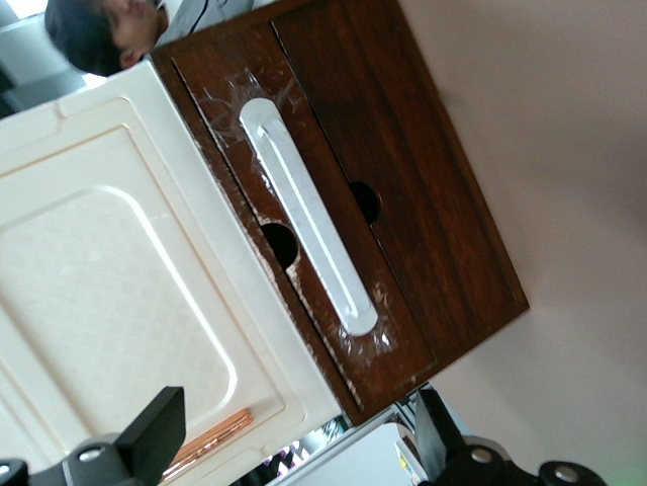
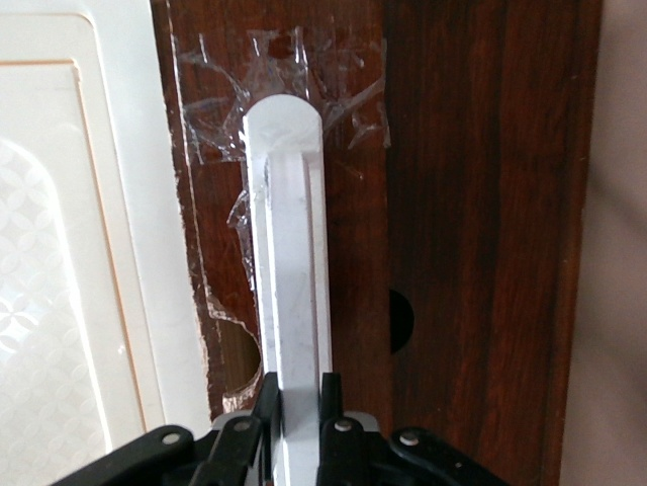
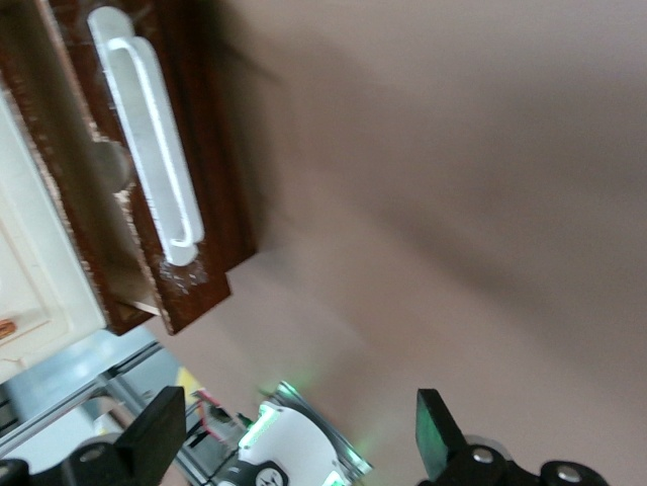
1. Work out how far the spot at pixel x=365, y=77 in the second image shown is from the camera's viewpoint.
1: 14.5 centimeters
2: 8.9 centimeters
1: 14.5 centimeters
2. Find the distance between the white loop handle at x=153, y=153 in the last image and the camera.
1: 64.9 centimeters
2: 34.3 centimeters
2: 34.3 centimeters
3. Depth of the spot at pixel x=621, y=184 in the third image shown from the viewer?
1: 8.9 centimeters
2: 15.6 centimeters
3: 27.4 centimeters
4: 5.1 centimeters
3: 27.4 centimeters
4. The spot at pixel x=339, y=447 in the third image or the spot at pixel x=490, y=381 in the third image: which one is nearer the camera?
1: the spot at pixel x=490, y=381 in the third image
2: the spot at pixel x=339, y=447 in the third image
1: the spot at pixel x=490, y=381 in the third image
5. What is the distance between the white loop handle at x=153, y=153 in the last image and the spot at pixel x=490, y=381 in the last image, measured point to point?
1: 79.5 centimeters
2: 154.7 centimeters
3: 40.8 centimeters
3: 40.8 centimeters
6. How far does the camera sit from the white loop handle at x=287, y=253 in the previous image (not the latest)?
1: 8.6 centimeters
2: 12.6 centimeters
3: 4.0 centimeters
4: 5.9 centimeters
2: 12.6 centimeters
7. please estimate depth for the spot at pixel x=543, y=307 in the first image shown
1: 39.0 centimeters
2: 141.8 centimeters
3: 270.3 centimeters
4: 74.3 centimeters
1: 39.0 centimeters
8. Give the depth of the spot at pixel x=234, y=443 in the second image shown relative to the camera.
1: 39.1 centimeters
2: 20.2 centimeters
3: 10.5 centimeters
3: 10.5 centimeters
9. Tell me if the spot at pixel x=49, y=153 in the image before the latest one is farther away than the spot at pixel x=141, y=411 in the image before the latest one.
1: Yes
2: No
2: No
